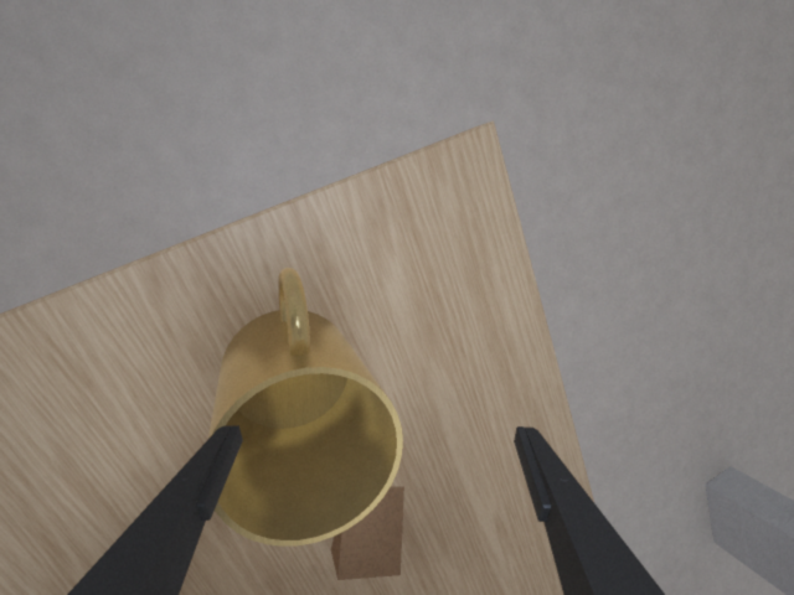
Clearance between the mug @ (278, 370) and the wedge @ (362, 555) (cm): 6 centimetres
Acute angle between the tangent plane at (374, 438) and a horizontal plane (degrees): 90°
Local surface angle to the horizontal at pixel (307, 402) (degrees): 0°
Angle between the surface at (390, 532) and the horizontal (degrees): 28°
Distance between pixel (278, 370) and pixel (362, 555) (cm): 22 centimetres
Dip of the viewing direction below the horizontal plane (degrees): 67°
